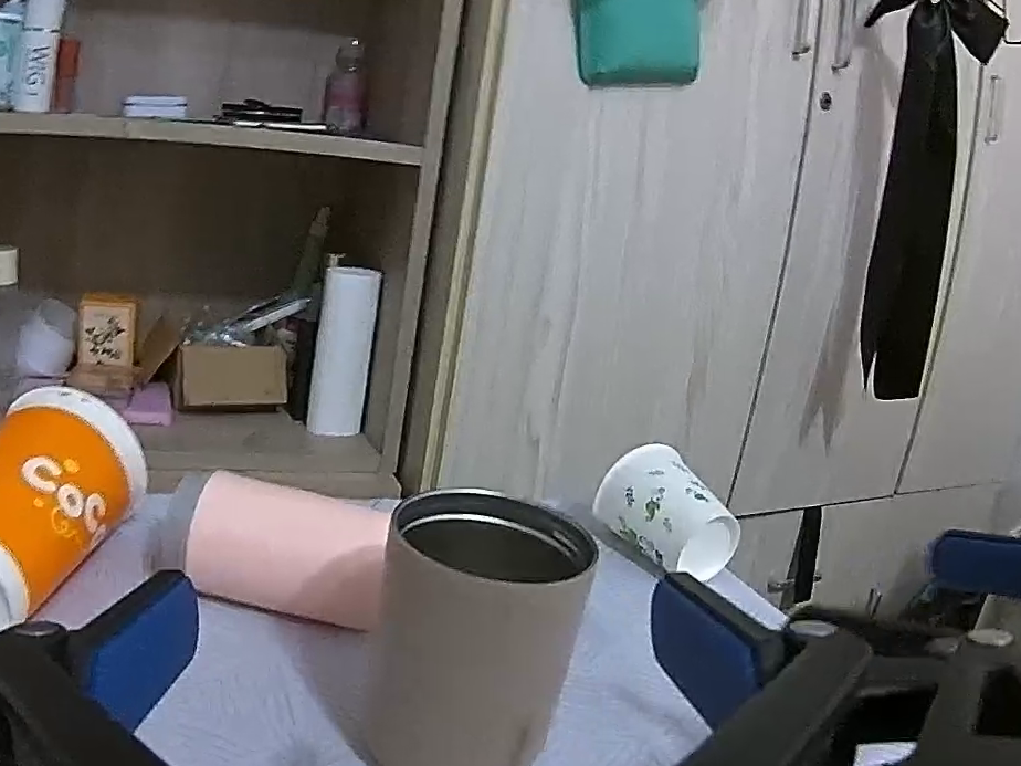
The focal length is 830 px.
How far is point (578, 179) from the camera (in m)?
0.75
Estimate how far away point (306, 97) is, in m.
0.98
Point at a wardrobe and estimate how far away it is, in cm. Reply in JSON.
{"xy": [648, 264], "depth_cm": 80.3}
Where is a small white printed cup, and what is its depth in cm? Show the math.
Location: (654, 503)
Endpoints: (641, 552), (697, 477)
Apparent size = √((697 - 641)² + (552 - 477)²) = 94 px
Real size ≈ 6.0 cm
Depth = focal length · real size / apparent size = 830 · 6.0 / 94 = 53.0 cm
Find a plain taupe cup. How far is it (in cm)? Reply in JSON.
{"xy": [506, 618], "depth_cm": 26.1}
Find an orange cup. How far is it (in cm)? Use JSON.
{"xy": [59, 473], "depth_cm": 36.5}
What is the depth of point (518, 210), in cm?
74.4
